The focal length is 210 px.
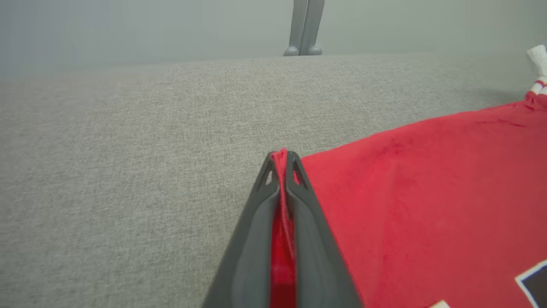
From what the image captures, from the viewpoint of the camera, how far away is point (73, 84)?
20.0 centimetres

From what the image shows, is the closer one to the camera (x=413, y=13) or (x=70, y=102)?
(x=70, y=102)

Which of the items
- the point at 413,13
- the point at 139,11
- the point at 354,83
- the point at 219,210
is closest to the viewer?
the point at 219,210

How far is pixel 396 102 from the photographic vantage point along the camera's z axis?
0.652 feet

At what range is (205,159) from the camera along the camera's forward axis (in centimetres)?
14.5

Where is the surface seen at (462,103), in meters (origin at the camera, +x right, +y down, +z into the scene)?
(0.192, -0.044, 0.205)

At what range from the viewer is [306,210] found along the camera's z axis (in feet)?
0.23

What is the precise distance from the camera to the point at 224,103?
185 millimetres

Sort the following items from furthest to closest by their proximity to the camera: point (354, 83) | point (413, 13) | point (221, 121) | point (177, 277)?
point (413, 13)
point (354, 83)
point (221, 121)
point (177, 277)

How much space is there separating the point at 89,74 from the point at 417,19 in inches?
28.39

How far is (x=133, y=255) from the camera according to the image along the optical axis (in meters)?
0.11

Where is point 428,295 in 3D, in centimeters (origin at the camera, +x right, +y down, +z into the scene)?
(8.0, 7.6, 10.2)

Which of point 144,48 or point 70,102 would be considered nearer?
point 70,102

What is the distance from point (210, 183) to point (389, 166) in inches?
4.90

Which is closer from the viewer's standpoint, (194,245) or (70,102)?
(194,245)

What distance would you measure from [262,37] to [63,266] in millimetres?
533

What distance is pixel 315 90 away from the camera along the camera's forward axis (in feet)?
0.68

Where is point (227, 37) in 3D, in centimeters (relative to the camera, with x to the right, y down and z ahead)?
(-10.7, -26.0, 49.2)

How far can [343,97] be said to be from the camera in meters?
0.20

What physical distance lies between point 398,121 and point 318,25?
17.20 inches

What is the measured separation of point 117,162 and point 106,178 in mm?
13

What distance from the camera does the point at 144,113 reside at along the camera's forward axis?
6.78 inches

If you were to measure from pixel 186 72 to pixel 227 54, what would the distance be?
0.34 m
